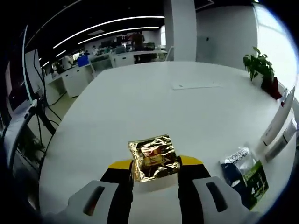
Q: Next, the distance between the gold foil sachet at pixel 152,156 and the white table at pixel 139,103.
A: 210 millimeters.
Q: How far is the flat white card at pixel 195,85 from where the picture was taken?
A: 387 millimeters.
Q: How far does the camera sit from the white table at pixel 139,103?
A: 306 millimeters.
Q: how far past the point at 196,162 is the gold foil sachet at pixel 152,156, depth-wise
A: 35 millimeters.
Q: Let me know the depth of the point at 107,166.
A: 150 millimeters.
